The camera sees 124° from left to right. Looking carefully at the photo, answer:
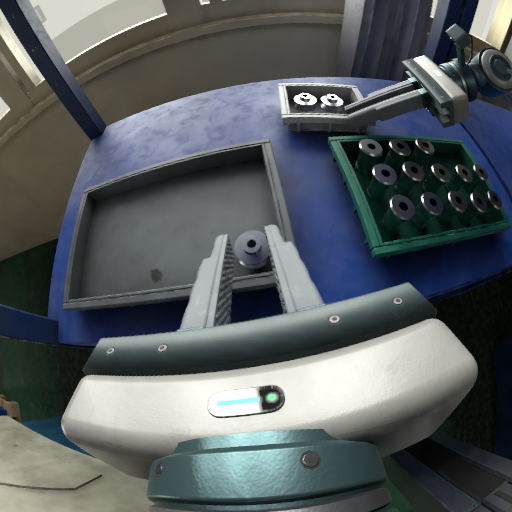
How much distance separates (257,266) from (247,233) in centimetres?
3.8

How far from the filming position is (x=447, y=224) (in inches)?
9.93

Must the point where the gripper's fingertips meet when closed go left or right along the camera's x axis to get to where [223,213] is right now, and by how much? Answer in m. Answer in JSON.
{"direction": "left", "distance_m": 0.035}

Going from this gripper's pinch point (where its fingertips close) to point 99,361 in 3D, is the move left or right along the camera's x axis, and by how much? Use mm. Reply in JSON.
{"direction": "left", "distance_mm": 52}

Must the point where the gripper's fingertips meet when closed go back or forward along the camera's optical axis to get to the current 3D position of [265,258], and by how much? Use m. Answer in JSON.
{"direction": "forward", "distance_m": 0.039}

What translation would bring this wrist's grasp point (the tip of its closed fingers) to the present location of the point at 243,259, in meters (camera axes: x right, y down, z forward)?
(-0.007, 0.016, 0.041)

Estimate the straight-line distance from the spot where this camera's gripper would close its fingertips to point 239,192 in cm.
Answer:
11.8

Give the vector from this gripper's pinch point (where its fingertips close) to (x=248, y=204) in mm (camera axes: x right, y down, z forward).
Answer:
(-3, -53, 84)

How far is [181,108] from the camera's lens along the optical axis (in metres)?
0.41

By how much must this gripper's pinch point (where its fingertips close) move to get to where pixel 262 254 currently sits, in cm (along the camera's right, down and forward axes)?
(1.3, 1.0, 4.1)

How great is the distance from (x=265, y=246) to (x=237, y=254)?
3.1cm

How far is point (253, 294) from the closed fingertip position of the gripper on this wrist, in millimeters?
71

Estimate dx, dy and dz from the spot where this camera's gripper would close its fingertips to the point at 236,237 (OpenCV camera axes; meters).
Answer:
(-0.017, -0.010, 0.069)

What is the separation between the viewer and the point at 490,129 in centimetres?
32.8

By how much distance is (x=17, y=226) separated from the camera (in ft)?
4.31

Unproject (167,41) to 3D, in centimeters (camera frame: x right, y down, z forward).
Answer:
(-31.9, -77.2, 55.6)

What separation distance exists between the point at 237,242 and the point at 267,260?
3.8 cm

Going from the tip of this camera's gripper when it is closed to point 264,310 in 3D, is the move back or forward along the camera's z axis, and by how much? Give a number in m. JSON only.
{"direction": "forward", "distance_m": 0.039}

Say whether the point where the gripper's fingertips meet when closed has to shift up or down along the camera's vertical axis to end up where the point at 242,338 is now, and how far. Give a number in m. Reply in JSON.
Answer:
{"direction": "down", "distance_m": 0.038}

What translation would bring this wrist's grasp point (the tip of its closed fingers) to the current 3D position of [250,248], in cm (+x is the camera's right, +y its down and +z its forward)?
(0.1, 0.4, 3.6)
